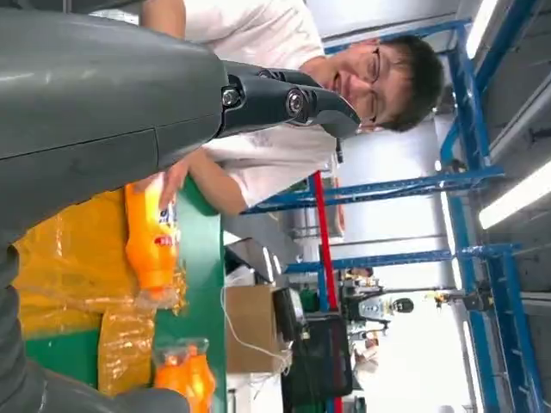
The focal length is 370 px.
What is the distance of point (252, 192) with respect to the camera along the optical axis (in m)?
0.889

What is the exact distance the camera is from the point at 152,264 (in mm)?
524

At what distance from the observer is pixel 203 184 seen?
811 millimetres

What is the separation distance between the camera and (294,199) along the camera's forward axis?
8.958 ft

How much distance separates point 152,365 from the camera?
0.569 meters

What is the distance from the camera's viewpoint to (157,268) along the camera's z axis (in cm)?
52.9

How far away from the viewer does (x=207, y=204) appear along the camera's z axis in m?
0.853

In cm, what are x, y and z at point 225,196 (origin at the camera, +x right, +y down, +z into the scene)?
(-11.5, -2.3, 85.1)

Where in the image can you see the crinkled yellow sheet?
(56,258)

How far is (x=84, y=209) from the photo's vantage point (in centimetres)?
47.8
